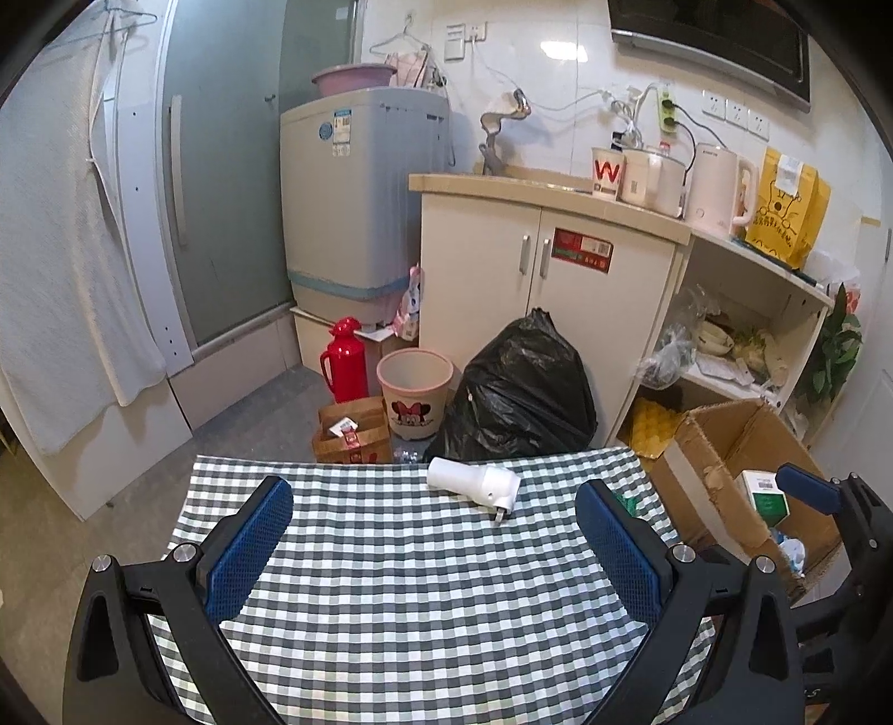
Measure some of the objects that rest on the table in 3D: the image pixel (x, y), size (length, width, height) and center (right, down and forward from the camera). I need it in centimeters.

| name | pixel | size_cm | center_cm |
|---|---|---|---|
| white handheld device | [494, 487] | [9.7, 3.4, 3.9] | [2.7, 12.9, 34.5] |

